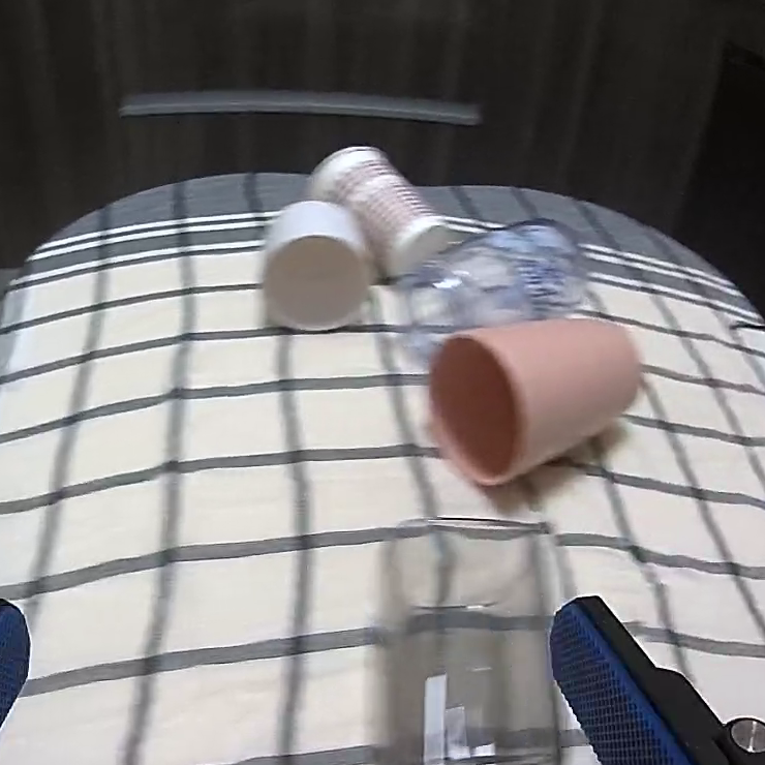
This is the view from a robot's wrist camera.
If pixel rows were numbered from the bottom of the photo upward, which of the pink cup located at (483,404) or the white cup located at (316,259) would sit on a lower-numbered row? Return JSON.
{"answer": "the pink cup"}
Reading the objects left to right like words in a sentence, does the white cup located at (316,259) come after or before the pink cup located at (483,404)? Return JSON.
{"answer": "before"}
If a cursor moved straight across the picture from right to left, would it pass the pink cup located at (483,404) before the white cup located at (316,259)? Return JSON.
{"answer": "yes"}
